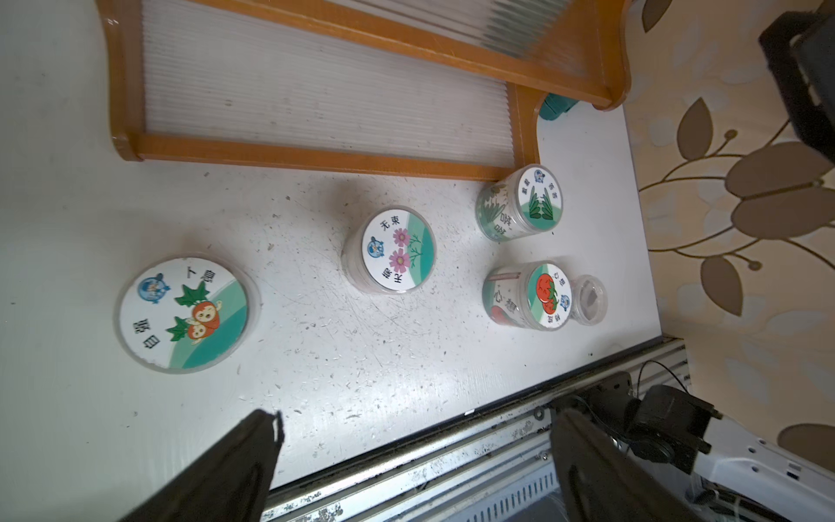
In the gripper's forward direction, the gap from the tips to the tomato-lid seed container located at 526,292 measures 22.9 centimeters.
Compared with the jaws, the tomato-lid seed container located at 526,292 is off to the right.
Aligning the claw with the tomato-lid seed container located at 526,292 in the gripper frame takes 13.0 centimeters right and 9.9 centimeters down.
